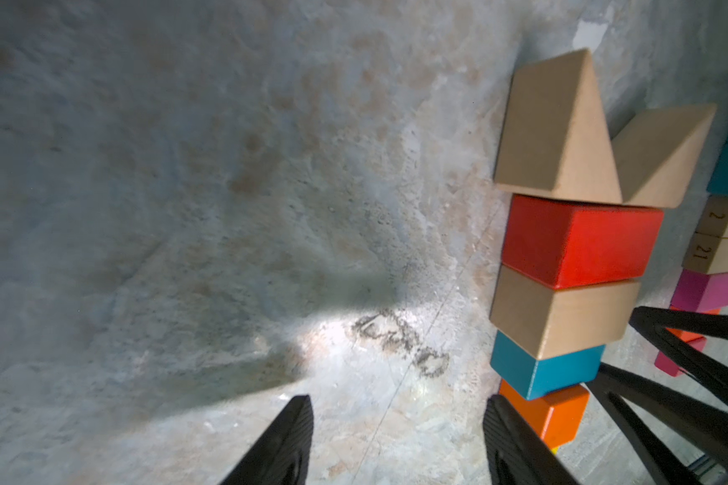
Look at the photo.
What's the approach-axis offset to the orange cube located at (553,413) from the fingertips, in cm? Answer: 2.1
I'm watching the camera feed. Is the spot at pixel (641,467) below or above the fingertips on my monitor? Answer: below
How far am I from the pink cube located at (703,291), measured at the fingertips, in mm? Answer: 241
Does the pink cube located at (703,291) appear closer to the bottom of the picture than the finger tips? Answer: no
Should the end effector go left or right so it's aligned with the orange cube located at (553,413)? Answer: right
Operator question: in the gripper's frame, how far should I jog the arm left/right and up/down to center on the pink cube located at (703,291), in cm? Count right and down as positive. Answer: (21.7, 2.6)
